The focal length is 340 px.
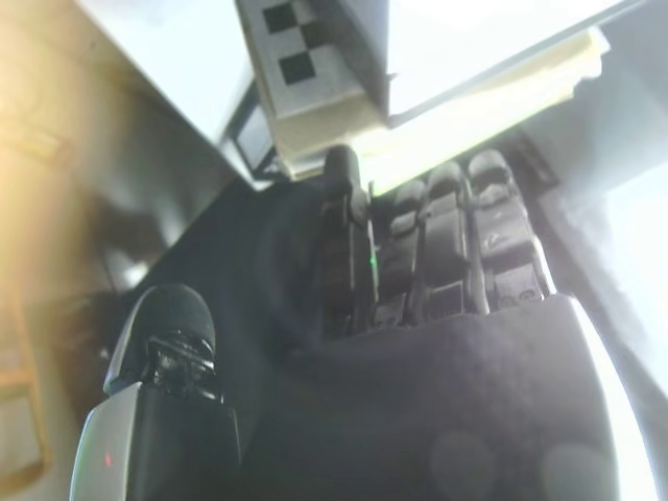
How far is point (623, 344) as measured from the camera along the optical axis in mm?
398

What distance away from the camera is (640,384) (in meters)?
0.403
